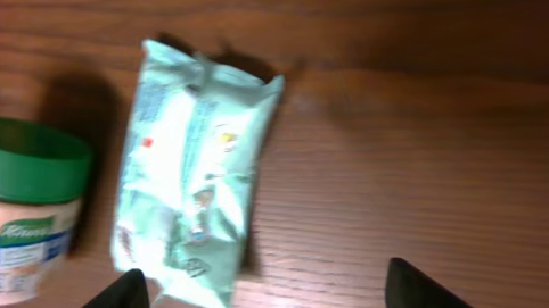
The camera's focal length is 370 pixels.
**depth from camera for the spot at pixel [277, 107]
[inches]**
7.4 in.

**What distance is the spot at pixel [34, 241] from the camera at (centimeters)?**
17.6 cm.

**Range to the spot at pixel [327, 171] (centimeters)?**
18.6 cm.

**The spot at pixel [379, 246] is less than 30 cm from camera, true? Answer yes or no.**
Yes.

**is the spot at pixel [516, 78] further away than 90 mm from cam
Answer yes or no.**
Yes.

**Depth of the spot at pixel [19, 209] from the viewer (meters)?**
0.167 m.

